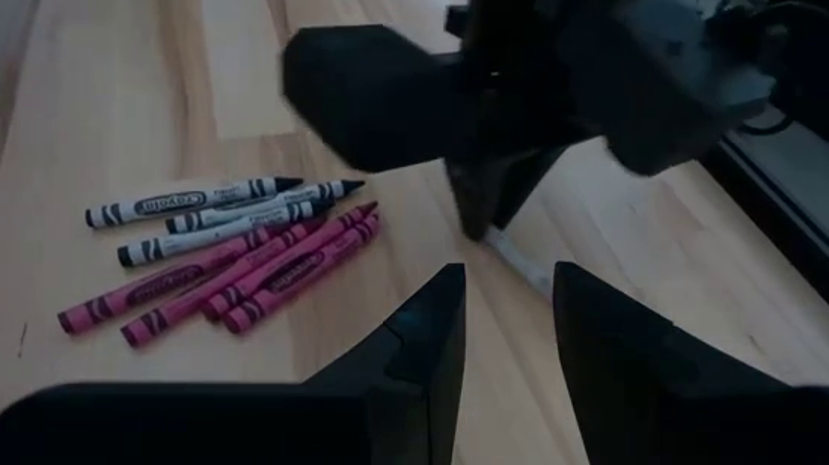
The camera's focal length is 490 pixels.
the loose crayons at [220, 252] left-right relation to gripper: left
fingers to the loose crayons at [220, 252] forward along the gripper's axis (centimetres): 9.5
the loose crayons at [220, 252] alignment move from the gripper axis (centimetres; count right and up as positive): -11.5, -4.1
